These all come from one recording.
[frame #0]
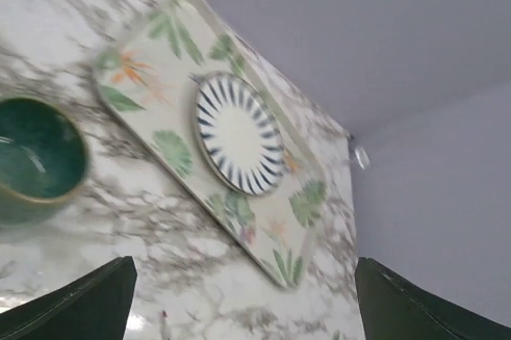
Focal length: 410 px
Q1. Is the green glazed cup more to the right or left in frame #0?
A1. left

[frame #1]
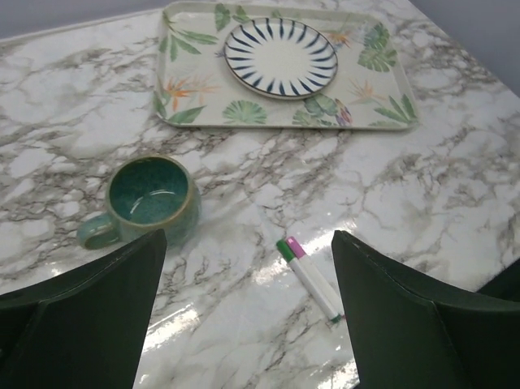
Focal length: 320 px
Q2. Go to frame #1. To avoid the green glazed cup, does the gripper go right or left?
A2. right

